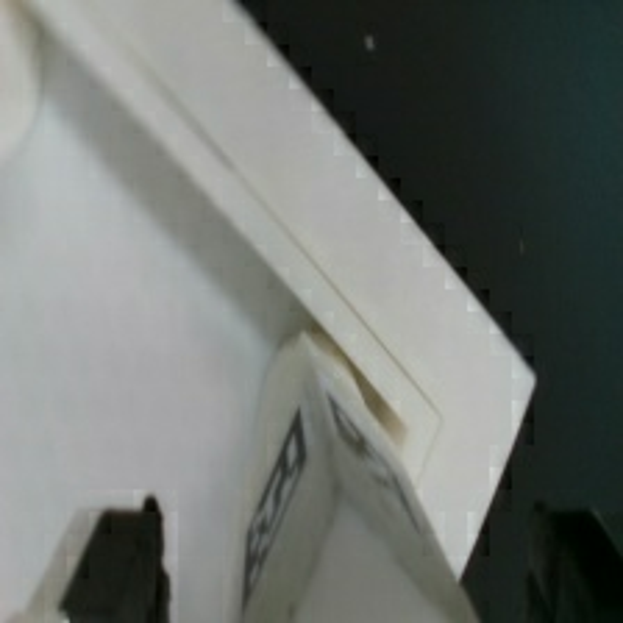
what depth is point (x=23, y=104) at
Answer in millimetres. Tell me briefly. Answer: The distance from the camera to point (x=23, y=104) is 124 millimetres.
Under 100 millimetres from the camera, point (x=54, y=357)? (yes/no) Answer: no
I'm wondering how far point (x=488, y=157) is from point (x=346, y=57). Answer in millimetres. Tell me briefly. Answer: Straight-line distance, point (x=346, y=57) to point (x=488, y=157): 52 millimetres.
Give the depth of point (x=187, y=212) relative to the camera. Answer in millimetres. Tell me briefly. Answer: Seen from the camera, point (x=187, y=212) lies at a depth of 137 millimetres.
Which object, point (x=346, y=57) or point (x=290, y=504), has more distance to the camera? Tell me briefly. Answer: Of the two, point (x=346, y=57) and point (x=290, y=504), the farther is point (x=346, y=57).
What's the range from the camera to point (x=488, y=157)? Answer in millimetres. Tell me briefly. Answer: The distance from the camera to point (x=488, y=157) is 149 millimetres.
